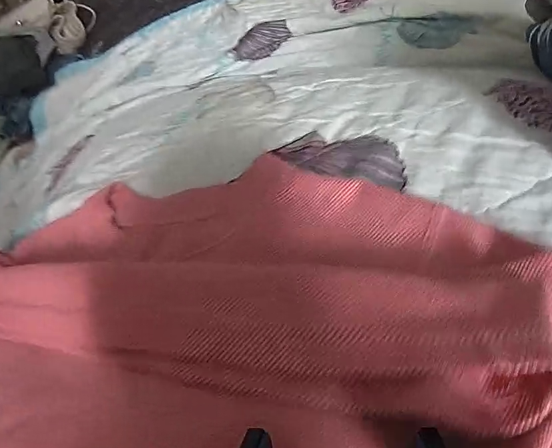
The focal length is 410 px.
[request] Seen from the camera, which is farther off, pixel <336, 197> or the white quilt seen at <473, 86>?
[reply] The white quilt seen at <473, 86>
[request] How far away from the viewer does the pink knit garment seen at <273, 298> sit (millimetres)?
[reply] About 142mm
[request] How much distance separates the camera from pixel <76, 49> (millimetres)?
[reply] About 1012mm
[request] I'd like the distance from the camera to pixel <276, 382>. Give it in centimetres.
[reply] About 12.7cm
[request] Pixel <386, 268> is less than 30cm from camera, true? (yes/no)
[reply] Yes
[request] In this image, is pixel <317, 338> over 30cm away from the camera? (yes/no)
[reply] No
